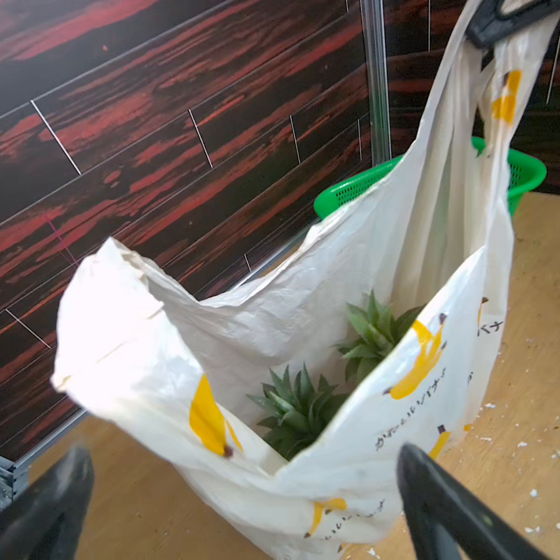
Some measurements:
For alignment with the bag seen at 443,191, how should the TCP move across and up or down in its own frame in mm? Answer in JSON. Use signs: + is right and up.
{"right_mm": 150, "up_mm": 41}
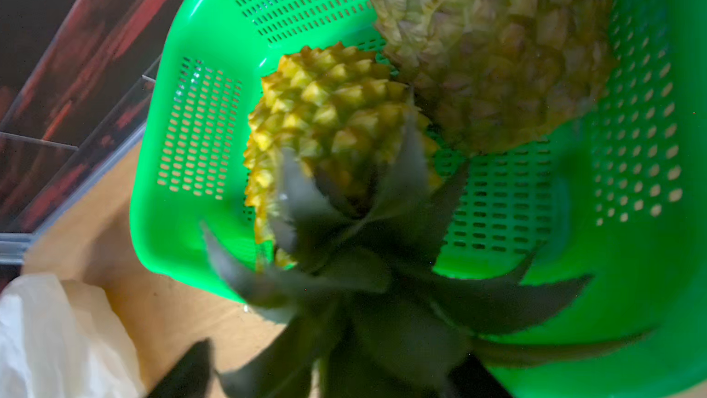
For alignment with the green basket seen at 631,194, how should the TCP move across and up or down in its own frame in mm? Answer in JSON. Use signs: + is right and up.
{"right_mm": 130, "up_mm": 23}
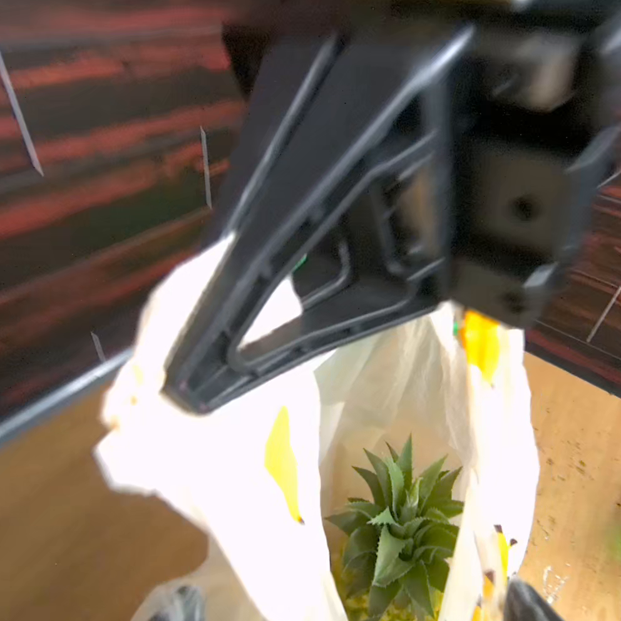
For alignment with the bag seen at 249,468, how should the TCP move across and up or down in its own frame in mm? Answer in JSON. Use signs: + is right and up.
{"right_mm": -24, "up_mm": 19}
